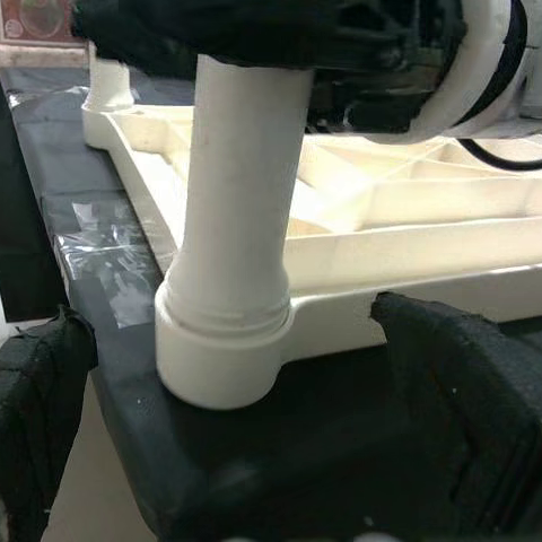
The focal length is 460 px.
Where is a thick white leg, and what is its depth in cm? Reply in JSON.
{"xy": [110, 93], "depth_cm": 44.3}
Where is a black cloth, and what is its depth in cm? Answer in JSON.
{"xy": [325, 460], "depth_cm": 17.5}
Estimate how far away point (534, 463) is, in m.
0.06
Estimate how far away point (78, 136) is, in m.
0.49
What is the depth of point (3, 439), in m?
0.07
